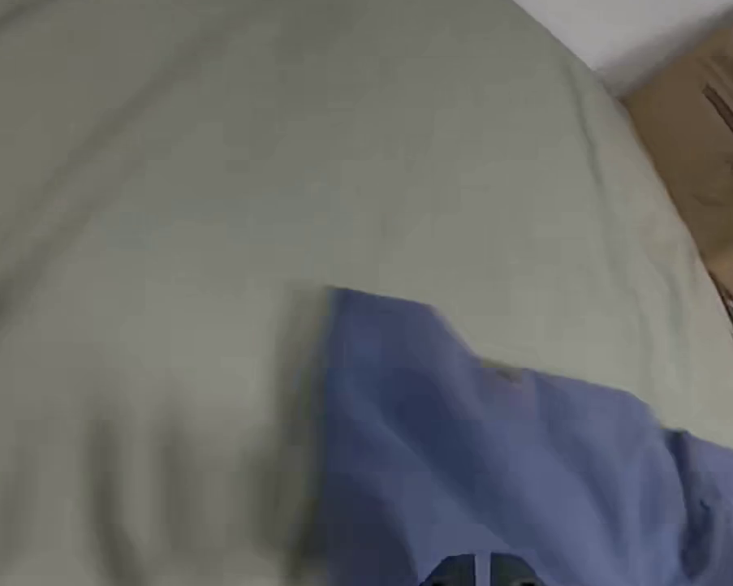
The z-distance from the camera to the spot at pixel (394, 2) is 42.9 cm.
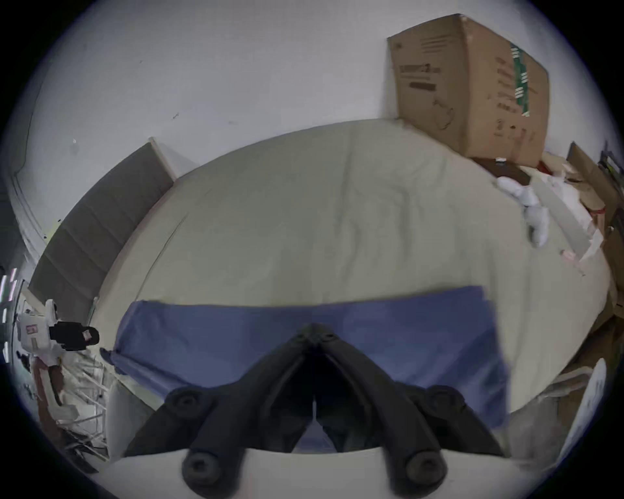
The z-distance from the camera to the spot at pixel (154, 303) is 29.1 cm.
